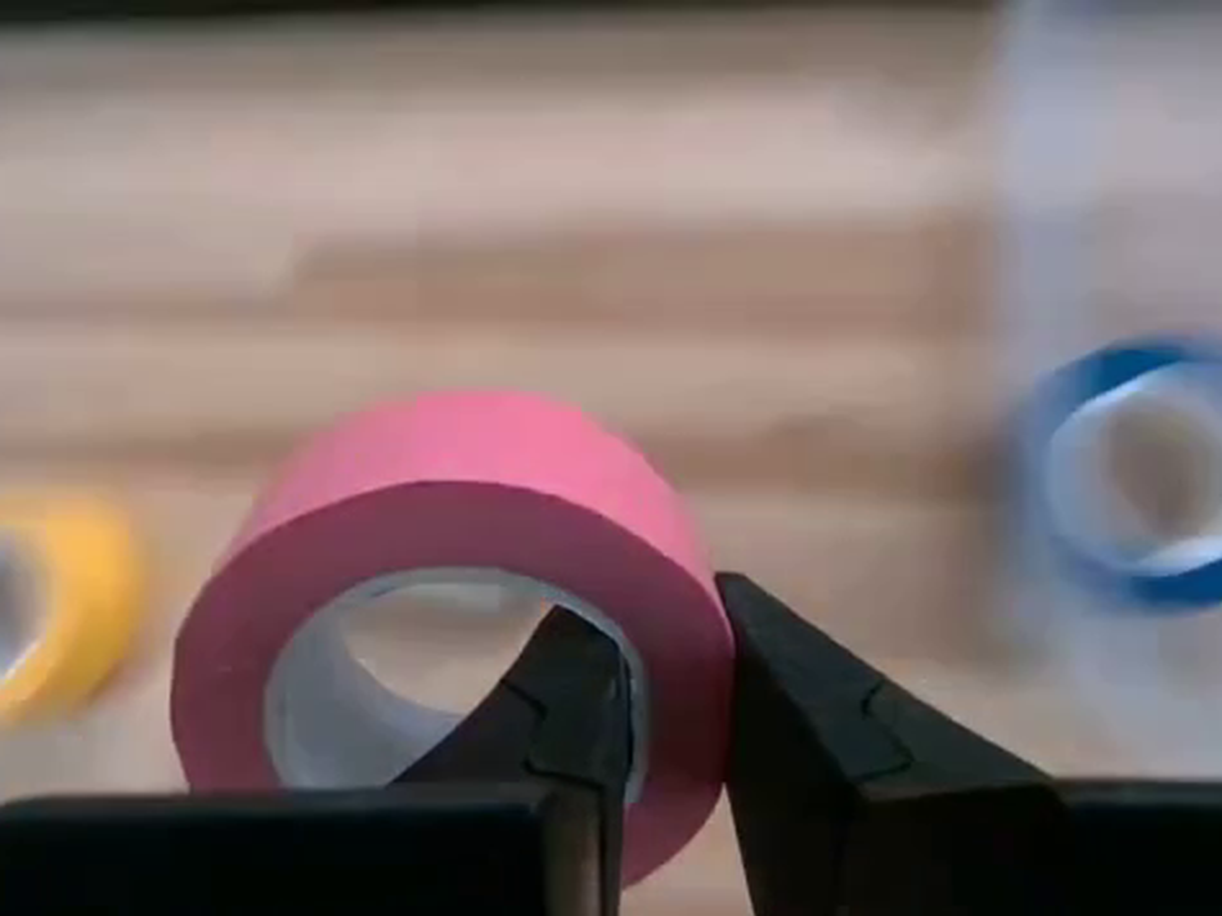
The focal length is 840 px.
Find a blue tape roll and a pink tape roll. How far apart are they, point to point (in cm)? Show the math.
Blue tape roll: at (1202, 569), depth: about 19.3 cm
Pink tape roll: at (474, 485), depth: about 7.8 cm
Gap in the image plane: about 15.4 cm
Depth gap = 19.3 - 7.8 = 11.5 cm
Total distance = sqrt(gap in the image plane^2 + depth gap^2) = sqrt(15.4^2 + 11.5^2) = 19.2 cm
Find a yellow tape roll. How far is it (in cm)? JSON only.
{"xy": [1, 621], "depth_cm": 24.4}
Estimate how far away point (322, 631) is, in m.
0.09
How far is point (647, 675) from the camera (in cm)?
8.6
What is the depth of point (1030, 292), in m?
0.22
